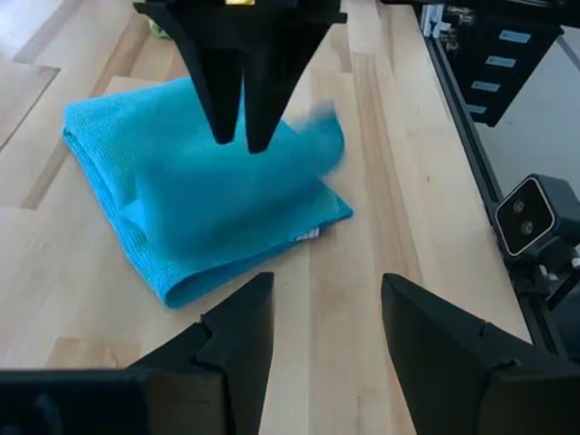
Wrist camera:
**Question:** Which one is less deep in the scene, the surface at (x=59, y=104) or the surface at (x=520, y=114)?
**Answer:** The surface at (x=59, y=104).

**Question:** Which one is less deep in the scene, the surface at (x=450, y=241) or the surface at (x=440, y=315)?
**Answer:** The surface at (x=440, y=315).

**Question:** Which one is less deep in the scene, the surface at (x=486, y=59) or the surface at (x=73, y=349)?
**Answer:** The surface at (x=73, y=349).

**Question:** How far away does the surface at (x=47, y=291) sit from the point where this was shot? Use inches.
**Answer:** About 8.6 inches.

